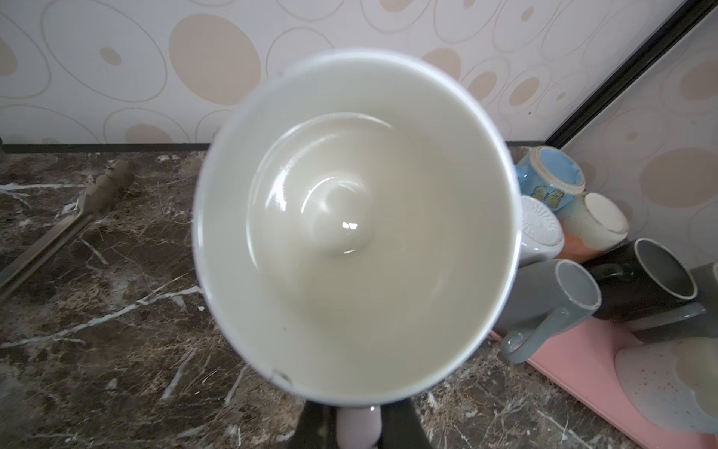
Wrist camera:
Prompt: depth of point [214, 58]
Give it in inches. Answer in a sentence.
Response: Point [214, 58] is at a depth of 12.6 in.

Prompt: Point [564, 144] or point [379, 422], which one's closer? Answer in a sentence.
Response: Looking at point [379, 422] and point [564, 144], what sits nearer the lens is point [379, 422].

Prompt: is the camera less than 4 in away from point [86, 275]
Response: No

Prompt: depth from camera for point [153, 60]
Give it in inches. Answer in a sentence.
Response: The camera sees point [153, 60] at a depth of 12.0 in.

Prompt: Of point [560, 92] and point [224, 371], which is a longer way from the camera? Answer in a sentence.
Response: Comparing point [560, 92] with point [224, 371], the object at greater depth is point [560, 92].

